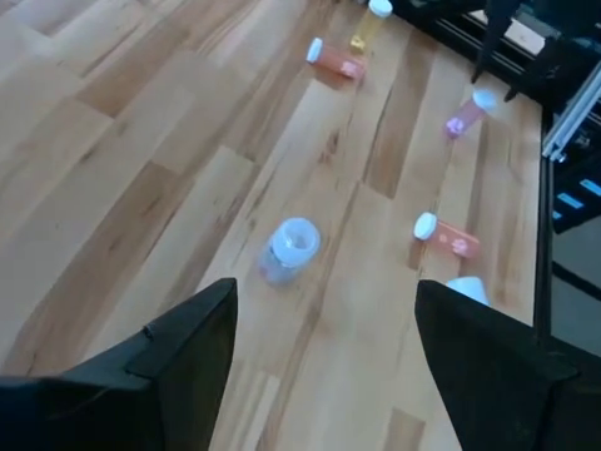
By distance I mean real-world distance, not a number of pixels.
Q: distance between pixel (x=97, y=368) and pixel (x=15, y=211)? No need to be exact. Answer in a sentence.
Measured point to point, pixel (x=97, y=368) and pixel (x=15, y=211) are 29 centimetres apart.
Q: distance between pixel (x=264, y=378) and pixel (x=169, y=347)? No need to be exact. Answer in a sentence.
Measured point to point, pixel (x=264, y=378) and pixel (x=169, y=347) are 25 centimetres apart.
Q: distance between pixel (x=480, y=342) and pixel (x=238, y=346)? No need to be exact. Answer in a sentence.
Measured point to point, pixel (x=480, y=342) and pixel (x=238, y=346) are 25 centimetres apart.
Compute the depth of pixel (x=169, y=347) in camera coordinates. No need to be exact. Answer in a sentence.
From the viewpoint of this photo, pixel (x=169, y=347) is 7 centimetres away.
